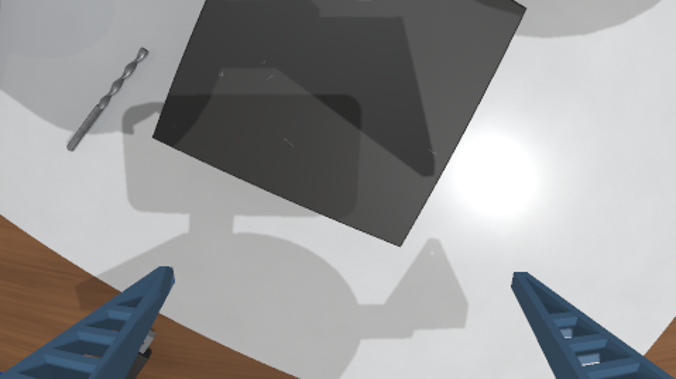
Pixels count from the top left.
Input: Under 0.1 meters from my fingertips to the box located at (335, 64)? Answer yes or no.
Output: Yes
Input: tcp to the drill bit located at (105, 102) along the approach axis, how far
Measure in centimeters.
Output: About 5.8 centimeters.
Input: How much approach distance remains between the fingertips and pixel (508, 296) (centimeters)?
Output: Approx. 6.3 centimeters.
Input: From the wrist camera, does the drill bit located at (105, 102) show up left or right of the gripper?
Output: Left!
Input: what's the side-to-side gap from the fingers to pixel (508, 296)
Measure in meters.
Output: Maybe 0.069 meters to the right.
